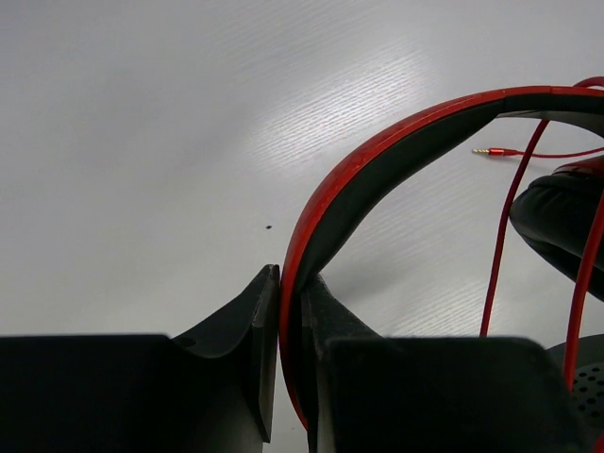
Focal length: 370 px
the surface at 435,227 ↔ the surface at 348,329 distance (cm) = 28.2
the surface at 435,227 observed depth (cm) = 33.9
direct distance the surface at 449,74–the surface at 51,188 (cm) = 37.9
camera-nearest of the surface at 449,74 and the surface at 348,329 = surface at 348,329
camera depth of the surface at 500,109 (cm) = 11.2
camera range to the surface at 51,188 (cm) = 32.5
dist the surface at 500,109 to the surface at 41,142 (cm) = 36.7
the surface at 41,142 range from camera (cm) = 32.6
